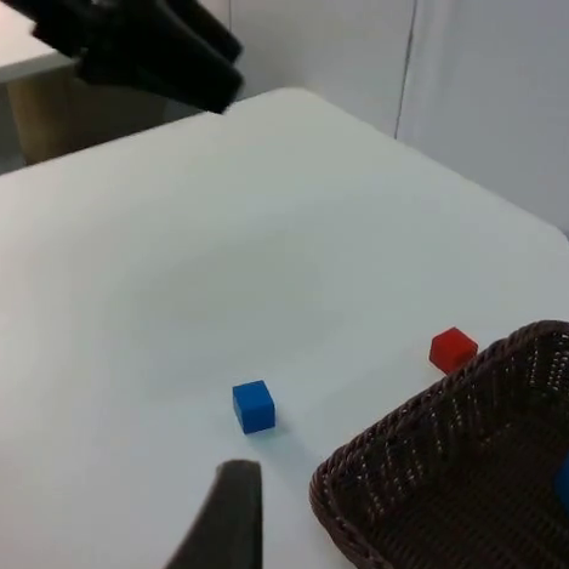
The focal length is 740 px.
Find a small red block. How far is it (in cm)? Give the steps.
Pixel: (453, 351)
Endpoints: (436, 365), (465, 336)
Size in pixels = sqrt((465 - 436)**2 + (365 - 336)**2) = 41 px
Real size ~ 3.6 cm
Distance from the camera = focal length * real size / size in pixels = 740 * 3.6 / 41 = 65.0 cm
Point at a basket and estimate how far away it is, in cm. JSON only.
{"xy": [438, 494], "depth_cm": 54.6}
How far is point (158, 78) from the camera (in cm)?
34.9
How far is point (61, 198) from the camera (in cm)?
87.5
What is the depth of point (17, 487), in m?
0.56
